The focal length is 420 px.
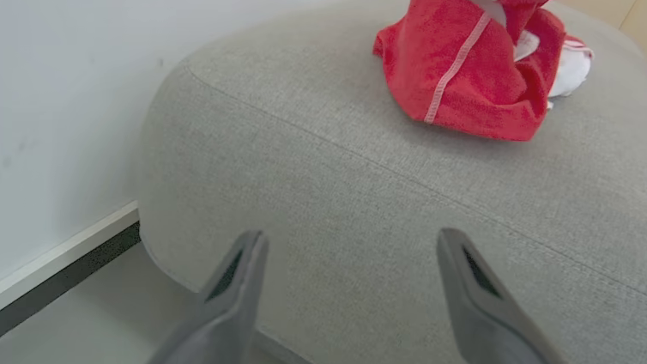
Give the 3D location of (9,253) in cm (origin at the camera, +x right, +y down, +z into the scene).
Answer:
(-33.7, 7.7, 45.0)

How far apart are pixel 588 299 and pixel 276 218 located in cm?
23.5

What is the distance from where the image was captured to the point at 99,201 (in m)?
0.54

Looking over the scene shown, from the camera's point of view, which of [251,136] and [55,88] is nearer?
[251,136]

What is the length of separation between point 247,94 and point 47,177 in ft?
0.86

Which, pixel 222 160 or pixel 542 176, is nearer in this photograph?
pixel 542 176

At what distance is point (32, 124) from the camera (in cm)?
41.8

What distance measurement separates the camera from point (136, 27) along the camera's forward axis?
0.48 meters

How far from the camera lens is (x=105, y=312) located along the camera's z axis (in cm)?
52.5

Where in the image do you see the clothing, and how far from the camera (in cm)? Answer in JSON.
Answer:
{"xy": [470, 69], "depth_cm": 30.7}

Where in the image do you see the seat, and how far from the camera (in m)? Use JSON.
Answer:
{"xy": [480, 224], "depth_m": 0.292}

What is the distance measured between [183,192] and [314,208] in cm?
13.4

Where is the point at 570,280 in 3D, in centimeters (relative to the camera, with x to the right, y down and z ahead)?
(16.9, 6.7, 27.2)

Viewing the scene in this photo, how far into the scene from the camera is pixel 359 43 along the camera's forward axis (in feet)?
1.39

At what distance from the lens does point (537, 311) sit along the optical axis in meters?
0.28

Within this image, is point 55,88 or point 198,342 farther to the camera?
point 55,88

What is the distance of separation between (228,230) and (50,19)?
25.2 cm

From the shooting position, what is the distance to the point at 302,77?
0.37 m

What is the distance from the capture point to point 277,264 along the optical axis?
1.177ft
